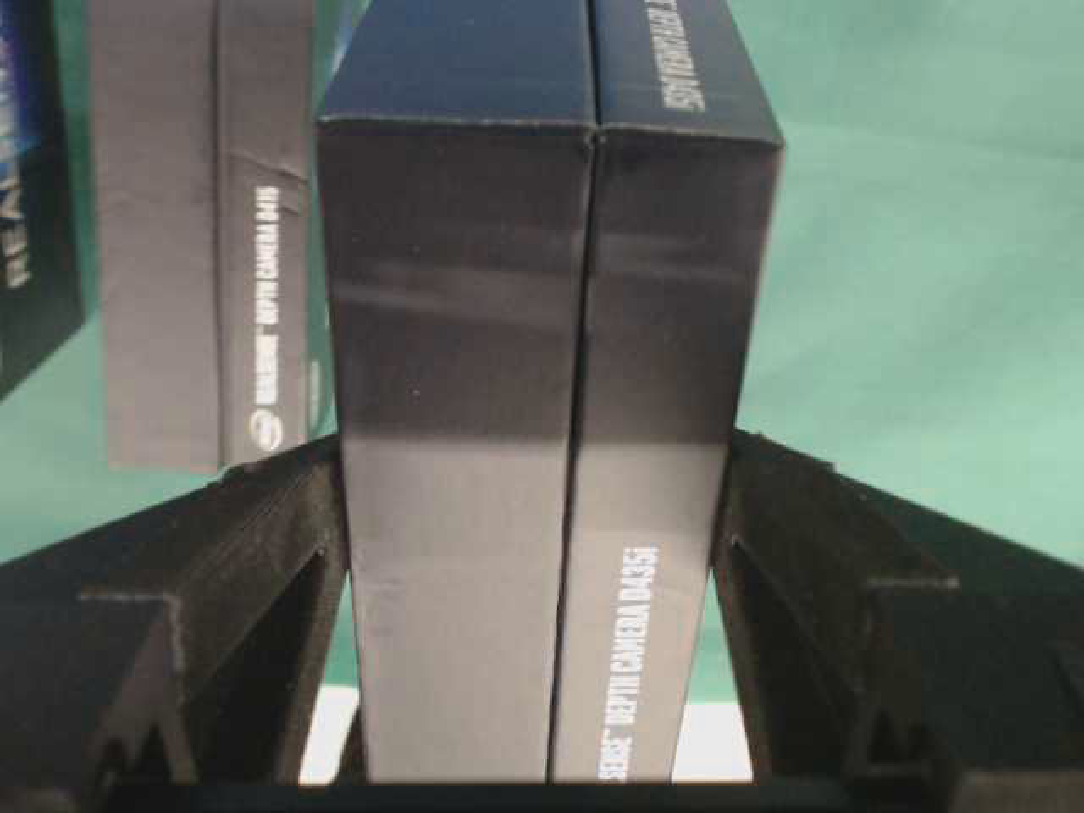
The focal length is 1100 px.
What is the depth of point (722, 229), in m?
0.110
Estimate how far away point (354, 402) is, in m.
0.123
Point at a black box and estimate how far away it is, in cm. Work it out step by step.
Position in the image: (542, 339)
Edges: (337, 391), (739, 391)
Span in pixels = 739 − 337 = 402 px
Physical span ≈ 4.5 cm
Depth = focal length × physical span / span in pixels = 1100 × 4.5 / 402 = 12.3 cm
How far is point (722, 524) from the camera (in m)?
0.141
